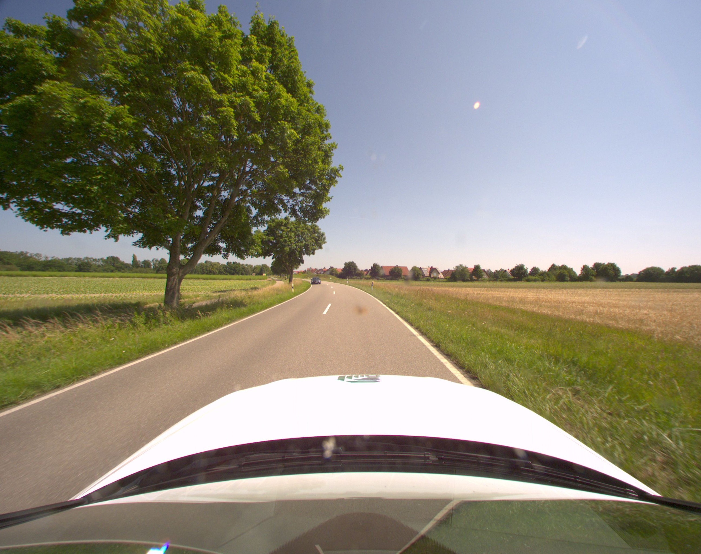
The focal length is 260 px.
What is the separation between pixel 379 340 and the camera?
6177mm

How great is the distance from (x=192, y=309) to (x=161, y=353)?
5.35m

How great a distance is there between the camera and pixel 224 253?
15.6 m

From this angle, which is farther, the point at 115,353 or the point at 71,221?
the point at 71,221

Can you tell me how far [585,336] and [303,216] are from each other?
42.5 ft

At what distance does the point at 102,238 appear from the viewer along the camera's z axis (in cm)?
813

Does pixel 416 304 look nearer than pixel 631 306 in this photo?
Yes

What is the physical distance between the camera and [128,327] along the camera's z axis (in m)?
8.01

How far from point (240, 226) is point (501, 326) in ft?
37.6

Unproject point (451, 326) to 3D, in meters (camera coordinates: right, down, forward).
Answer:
(2.57, 1.34, 7.00)

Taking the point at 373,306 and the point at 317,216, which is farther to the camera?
the point at 317,216

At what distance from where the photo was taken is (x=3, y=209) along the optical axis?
27.6 feet

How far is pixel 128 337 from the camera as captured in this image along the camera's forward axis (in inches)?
273

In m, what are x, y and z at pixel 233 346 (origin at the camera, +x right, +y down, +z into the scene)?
(-2.70, 1.55, 5.82)

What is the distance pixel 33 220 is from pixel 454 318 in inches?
502

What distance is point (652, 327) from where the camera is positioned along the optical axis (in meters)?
9.18

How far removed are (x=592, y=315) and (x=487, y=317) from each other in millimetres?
7944

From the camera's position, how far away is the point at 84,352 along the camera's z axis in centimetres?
560

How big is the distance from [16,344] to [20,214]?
5.43m

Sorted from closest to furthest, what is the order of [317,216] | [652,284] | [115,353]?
[115,353] → [317,216] → [652,284]

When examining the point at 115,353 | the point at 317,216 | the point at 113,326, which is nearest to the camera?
the point at 115,353

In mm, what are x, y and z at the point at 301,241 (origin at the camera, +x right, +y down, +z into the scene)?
(-7794, -4846, 37754)

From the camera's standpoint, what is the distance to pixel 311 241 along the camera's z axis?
3839 centimetres
